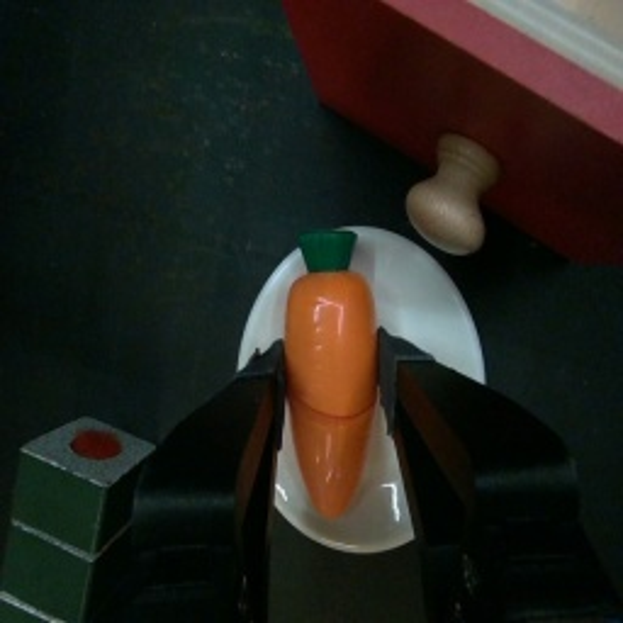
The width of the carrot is 3.0 cm.
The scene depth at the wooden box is 7.5 cm.
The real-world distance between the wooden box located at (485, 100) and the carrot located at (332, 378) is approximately 7.4 cm.
